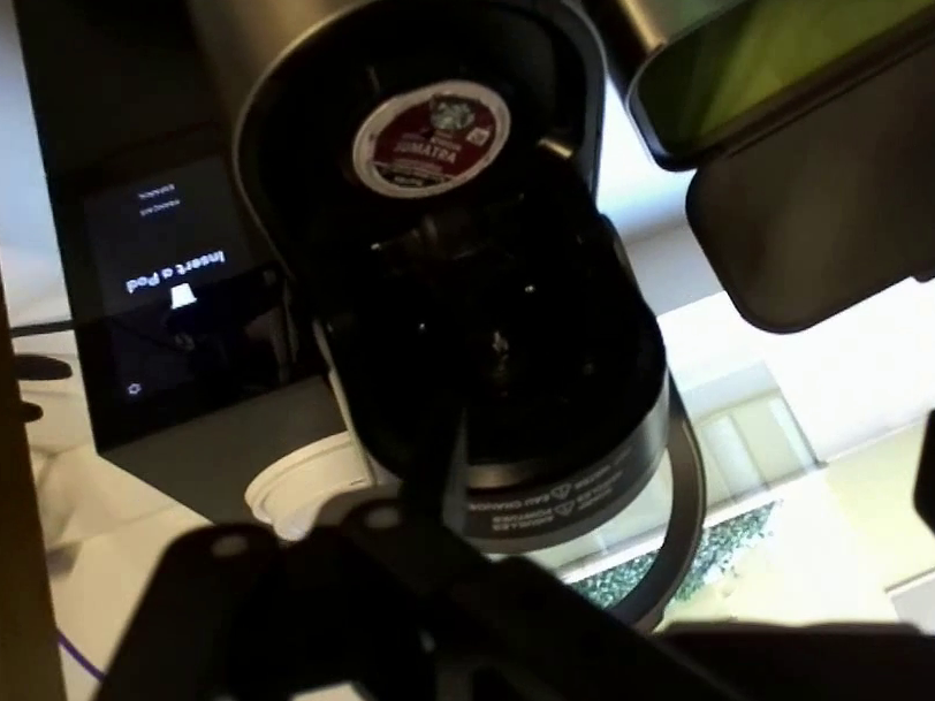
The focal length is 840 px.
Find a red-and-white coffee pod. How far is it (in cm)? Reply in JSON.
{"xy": [431, 142], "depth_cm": 26.5}
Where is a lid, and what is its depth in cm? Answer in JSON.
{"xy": [526, 379], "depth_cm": 28.6}
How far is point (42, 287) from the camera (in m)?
0.69
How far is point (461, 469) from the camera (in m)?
0.14
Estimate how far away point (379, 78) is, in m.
0.23
